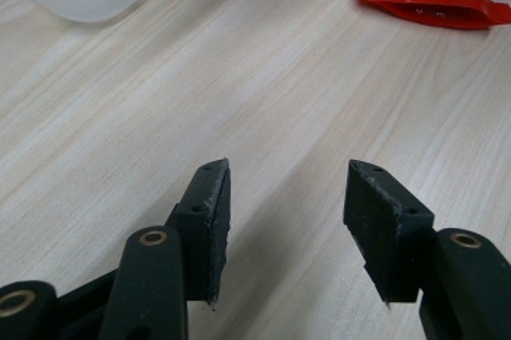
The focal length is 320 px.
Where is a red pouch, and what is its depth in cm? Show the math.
Location: (460, 9)
Opposite edges: (386, 10), (510, 10)
Span in pixels = 510 - 386 = 124 px
True span: about 7.2 cm
Depth = focal length * true span / span in pixels = 320 * 7.2 / 124 = 18.6 cm
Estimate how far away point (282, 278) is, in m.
0.13
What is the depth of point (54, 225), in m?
0.12
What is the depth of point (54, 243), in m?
0.12
